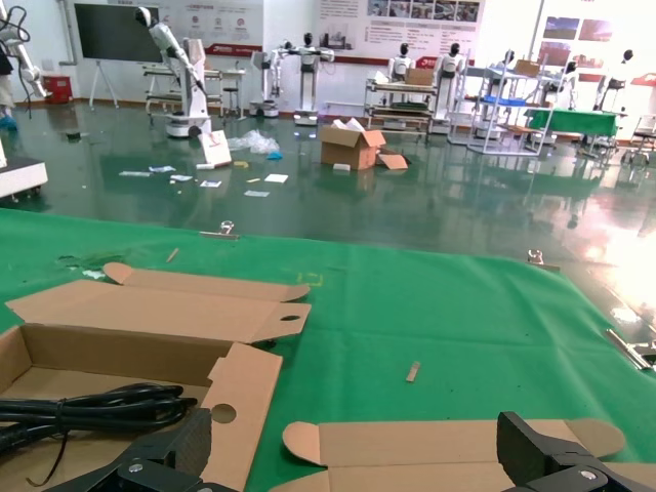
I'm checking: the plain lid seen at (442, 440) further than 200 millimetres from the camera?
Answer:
yes
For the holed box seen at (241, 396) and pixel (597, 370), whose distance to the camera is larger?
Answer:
pixel (597, 370)
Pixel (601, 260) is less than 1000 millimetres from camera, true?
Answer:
no
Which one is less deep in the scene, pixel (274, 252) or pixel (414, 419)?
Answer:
pixel (414, 419)
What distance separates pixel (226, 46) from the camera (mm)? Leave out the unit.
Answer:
5429
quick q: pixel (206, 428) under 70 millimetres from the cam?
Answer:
no
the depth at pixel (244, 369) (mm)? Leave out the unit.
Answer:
356
